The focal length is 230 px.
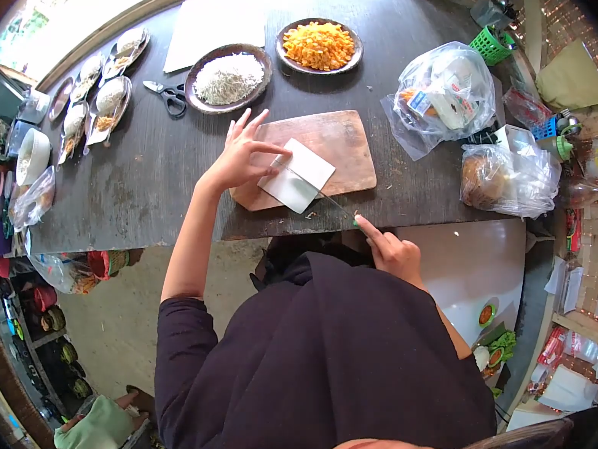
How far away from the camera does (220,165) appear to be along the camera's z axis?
0.338m

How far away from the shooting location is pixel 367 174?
411 mm

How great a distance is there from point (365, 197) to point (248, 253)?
1.048 m

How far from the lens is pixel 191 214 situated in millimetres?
334

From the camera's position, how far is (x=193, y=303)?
0.323 metres

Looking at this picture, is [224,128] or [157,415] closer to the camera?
[157,415]

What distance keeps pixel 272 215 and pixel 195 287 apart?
0.610 ft

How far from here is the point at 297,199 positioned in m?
0.411

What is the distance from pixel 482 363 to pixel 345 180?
28.25 inches

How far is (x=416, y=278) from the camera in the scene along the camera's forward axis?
345 millimetres

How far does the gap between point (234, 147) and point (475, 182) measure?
46.8cm

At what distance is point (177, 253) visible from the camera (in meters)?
0.331

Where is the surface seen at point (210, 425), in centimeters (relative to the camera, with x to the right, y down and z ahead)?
(-8.1, 18.2, 14.1)

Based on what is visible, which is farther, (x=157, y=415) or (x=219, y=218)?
(x=219, y=218)

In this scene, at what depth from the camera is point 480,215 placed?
41.6cm

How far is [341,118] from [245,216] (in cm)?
26.0

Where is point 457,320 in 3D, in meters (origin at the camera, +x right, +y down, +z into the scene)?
(0.462, 0.274, 0.522)

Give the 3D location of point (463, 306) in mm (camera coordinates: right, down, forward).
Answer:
(479, 231, 524)

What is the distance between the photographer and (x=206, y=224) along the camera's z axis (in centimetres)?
33.8

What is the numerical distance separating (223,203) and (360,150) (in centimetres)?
27.5
